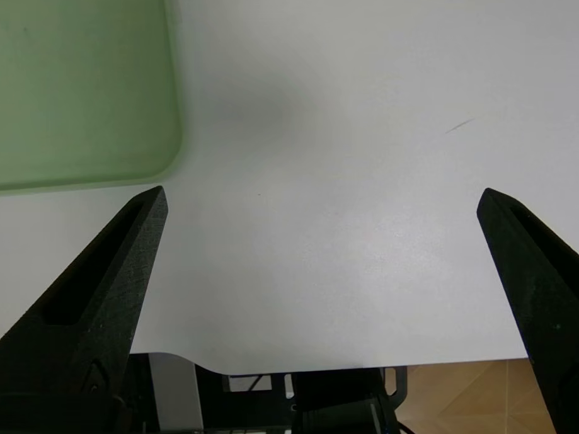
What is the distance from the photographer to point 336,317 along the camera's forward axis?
0.330 m

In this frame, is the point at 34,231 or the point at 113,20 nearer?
the point at 113,20

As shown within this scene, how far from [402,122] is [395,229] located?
80mm

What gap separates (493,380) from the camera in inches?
44.82

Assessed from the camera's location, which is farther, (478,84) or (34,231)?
(34,231)

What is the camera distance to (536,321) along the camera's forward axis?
0.089m

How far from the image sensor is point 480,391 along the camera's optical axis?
114.5cm

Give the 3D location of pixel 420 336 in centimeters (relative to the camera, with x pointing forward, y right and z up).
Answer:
(33.2, 10.6, -9.7)

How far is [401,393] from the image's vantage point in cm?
42.9

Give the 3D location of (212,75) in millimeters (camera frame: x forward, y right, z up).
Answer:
(296, -56, 102)

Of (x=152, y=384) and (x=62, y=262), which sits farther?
(x=152, y=384)

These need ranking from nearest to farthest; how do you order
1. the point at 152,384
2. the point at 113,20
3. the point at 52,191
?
the point at 113,20
the point at 52,191
the point at 152,384

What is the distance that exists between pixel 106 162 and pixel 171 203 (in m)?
0.058

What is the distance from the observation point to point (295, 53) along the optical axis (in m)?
0.292

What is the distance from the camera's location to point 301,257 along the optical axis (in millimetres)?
321

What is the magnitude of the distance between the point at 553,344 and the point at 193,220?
10.58 inches

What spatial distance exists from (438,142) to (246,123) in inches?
5.60

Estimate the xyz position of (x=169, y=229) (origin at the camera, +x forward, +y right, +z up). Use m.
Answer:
(0.319, -0.094, -0.010)

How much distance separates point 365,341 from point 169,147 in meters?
0.218

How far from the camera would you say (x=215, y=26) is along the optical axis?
0.952ft

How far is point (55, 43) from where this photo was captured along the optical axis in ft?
0.960

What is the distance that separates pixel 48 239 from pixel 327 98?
24.4cm

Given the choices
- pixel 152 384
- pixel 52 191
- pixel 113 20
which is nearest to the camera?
pixel 113 20
